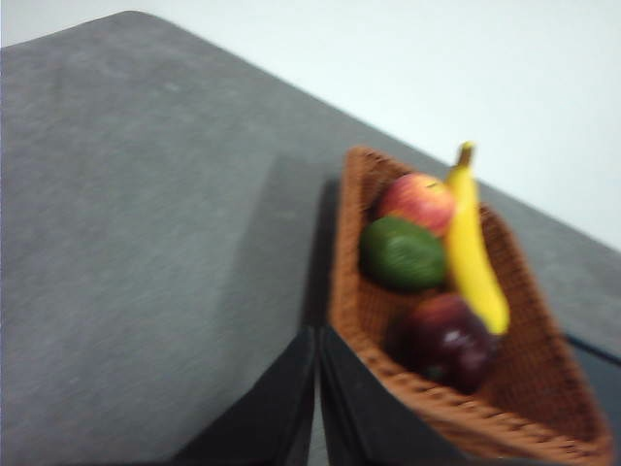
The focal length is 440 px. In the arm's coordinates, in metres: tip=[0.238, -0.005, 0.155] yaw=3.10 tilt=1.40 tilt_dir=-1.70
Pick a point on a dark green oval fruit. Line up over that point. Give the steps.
Dark green oval fruit: at (403, 254)
Spot straight below the gripper: below the image
Gap right in the image ≈ 0.104 m
Gap up in the image ≈ 0.195 m
Image right, in the arm's axes = (cos(yaw), sin(yaw)) = (cos(3.10), sin(3.10)) = (-0.999, 0.042)
Image up, in the arm's axes = (-sin(yaw), cos(yaw)) = (-0.042, -0.999)
Move = gap right × image right + gap up × image up = 0.104 × (-0.999, 0.042) + 0.195 × (-0.042, -0.999) = (-0.112, -0.190) m
Target = tip + move = (0.238, -0.005) + (-0.112, -0.190) = (0.126, -0.195) m
Length of the move = √((-0.112)² + (-0.190)²) = 0.221 m
Lined up before moving (within 0.02 m)? 0.221 ≥ 0.02, so no
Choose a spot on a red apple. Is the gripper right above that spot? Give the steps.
Red apple: at (417, 203)
Spot straight below the gripper: below the image
Gap right in the image ≈ 0.118 m
Gap up in the image ≈ 0.258 m
Image right, in the arm's axes = (cos(yaw), sin(yaw)) = (cos(3.10), sin(3.10)) = (-0.999, 0.042)
Image up, in the arm's axes = (-sin(yaw), cos(yaw)) = (-0.042, -0.999)
Move = gap right × image right + gap up × image up = 0.118 × (-0.999, 0.042) + 0.258 × (-0.042, -0.999) = (-0.129, -0.253) m
Target = tip + move = (0.238, -0.005) + (-0.129, -0.253) = (0.109, -0.258) m
Length of the move = √((-0.129)² + (-0.253)²) = 0.284 m
Lined up (within 0.02 m)? 0.284 ≥ 0.02, so no
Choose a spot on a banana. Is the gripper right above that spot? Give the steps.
Banana: at (471, 244)
Spot straight below the gripper: below the image
Gap right in the image ≈ 0.182 m
Gap up in the image ≈ 0.250 m
Image right, in the arm's axes = (cos(yaw), sin(yaw)) = (cos(3.10), sin(3.10)) = (-0.999, 0.042)
Image up, in the arm's axes = (-sin(yaw), cos(yaw)) = (-0.042, -0.999)
Move = gap right × image right + gap up × image up = 0.182 × (-0.999, 0.042) + 0.250 × (-0.042, -0.999) = (-0.192, -0.242) m
Target = tip + move = (0.238, -0.005) + (-0.192, -0.242) = (0.046, -0.247) m
Length of the move = √((-0.192)² + (-0.242)²) = 0.309 m
Lined up (within 0.02 m)? 0.309 ≥ 0.02, so no
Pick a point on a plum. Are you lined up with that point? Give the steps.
Plum: at (441, 340)
Spot straight below the gripper: below the image
Gap right in the image ≈ 0.123 m
Gap up in the image ≈ 0.119 m
Image right, in the arm's axes = (cos(yaw), sin(yaw)) = (cos(3.10), sin(3.10)) = (-0.999, 0.042)
Image up, in the arm's axes = (-sin(yaw), cos(yaw)) = (-0.042, -0.999)
Move = gap right × image right + gap up × image up = 0.123 × (-0.999, 0.042) + 0.119 × (-0.042, -0.999) = (-0.128, -0.114) m
Target = tip + move = (0.238, -0.005) + (-0.128, -0.114) = (0.110, -0.119) m
Length of the move = √((-0.128)² + (-0.114)²) = 0.171 m
Lined up (within 0.02 m)? 0.171 ≥ 0.02, so no
